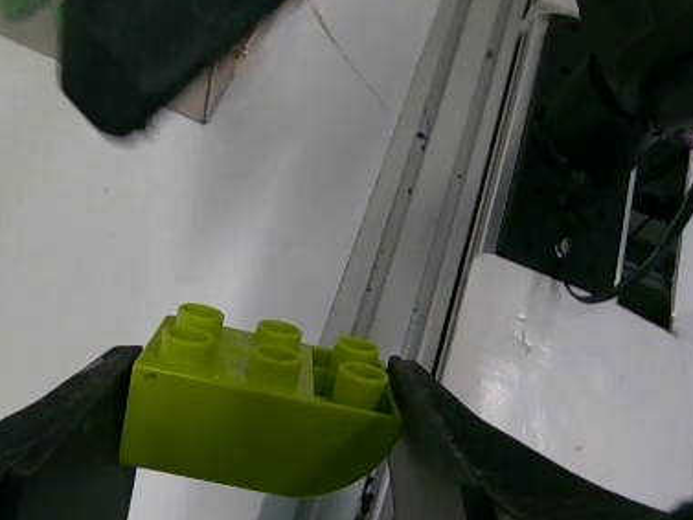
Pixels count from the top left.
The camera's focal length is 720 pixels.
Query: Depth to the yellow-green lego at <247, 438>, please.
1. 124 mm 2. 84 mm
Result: 1
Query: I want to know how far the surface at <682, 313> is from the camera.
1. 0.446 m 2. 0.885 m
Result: 1
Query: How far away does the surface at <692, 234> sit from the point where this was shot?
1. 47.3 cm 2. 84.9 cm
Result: 1
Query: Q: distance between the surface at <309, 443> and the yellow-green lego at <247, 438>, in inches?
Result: 0.4 in
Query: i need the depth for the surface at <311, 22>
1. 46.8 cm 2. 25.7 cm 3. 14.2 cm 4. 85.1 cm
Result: 1
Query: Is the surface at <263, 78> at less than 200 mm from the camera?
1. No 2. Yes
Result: 1
